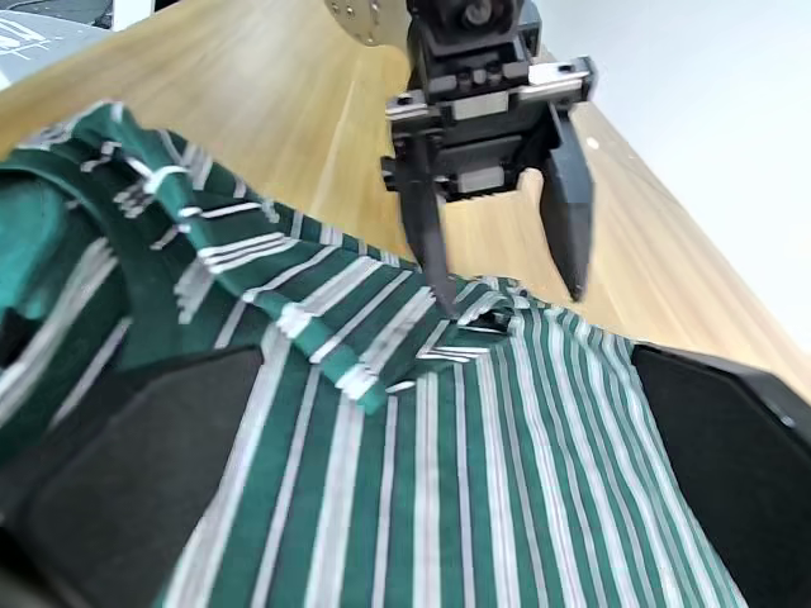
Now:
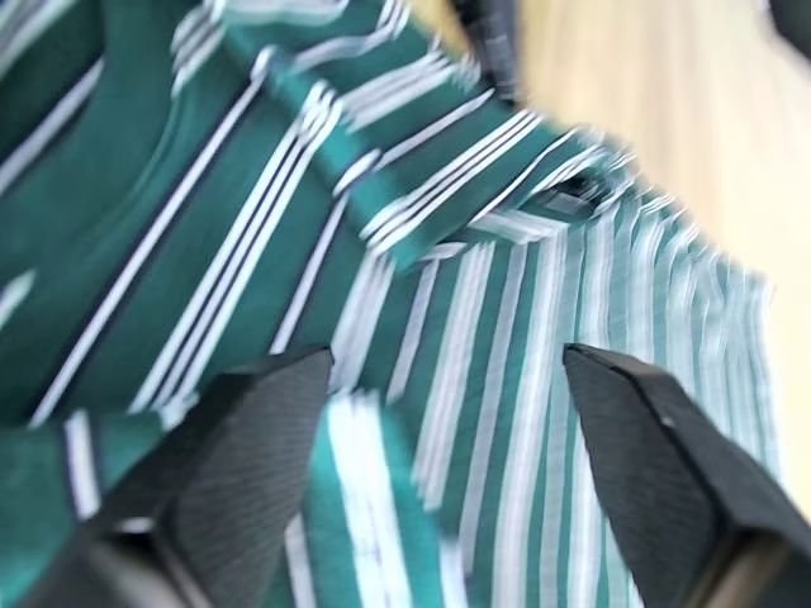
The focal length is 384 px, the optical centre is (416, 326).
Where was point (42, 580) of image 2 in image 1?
on the gripper
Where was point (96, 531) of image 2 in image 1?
on the gripper
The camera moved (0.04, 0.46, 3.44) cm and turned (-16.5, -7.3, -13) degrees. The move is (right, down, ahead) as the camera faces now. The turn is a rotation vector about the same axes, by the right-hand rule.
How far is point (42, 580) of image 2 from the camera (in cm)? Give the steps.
Same point in image 1: it moves with the camera, so can't triangulate
Depth by eye ~ 4.8 cm
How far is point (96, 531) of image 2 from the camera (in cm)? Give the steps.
Same point in image 1: it moves with the camera, so can't triangulate
Depth by eye ~ 5.2 cm
